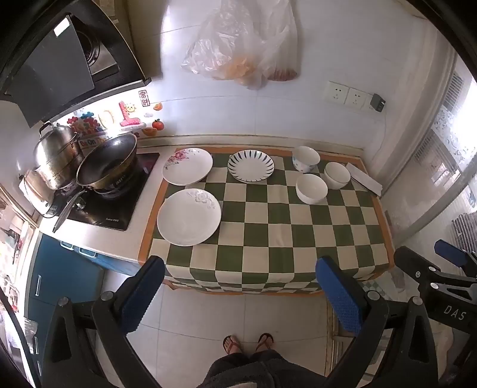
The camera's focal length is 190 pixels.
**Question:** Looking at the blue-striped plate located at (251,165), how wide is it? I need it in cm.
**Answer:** Approximately 18.0 centimeters.

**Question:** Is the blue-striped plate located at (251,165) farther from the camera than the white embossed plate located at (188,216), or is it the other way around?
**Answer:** The blue-striped plate is further.

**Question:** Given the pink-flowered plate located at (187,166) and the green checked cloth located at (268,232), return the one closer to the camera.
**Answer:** The green checked cloth is nearer.

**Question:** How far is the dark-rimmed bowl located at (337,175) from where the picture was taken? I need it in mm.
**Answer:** About 670 millimeters from the camera.

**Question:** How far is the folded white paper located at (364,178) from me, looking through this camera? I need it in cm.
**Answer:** Depth: 68.1 centimeters.

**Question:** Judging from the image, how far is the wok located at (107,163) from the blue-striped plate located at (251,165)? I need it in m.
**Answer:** Just about 0.655 meters.

